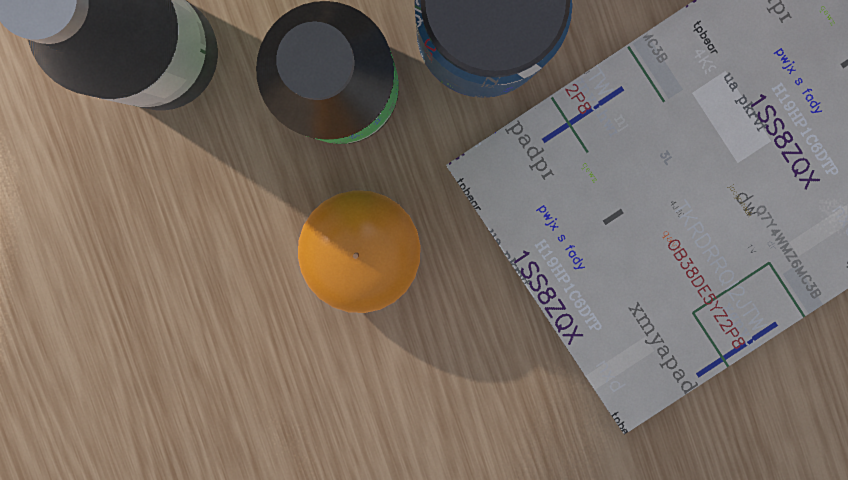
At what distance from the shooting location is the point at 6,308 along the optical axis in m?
0.727

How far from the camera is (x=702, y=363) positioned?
2.354ft

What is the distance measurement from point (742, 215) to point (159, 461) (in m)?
0.330

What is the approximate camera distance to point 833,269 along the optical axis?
71.5 cm

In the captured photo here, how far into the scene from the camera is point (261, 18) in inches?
28.30

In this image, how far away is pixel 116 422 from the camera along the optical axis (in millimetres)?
730

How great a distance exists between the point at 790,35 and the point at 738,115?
0.048 metres

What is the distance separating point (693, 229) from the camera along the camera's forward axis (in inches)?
28.11

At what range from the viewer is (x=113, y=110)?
28.40 inches

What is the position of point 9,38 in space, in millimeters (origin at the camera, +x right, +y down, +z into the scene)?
(-215, -105, 720)

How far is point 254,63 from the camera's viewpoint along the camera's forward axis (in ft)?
2.362

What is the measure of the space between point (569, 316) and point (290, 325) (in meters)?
0.146

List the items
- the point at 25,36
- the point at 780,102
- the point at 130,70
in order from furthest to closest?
the point at 780,102 → the point at 130,70 → the point at 25,36

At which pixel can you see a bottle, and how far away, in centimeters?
(328, 73), 54.4 centimeters

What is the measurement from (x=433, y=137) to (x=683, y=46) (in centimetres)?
13.6

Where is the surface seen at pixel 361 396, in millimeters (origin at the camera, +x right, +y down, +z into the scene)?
(-33, 82, 729)

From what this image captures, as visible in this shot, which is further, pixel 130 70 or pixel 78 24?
pixel 130 70

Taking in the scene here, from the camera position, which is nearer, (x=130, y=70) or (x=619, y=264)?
(x=130, y=70)
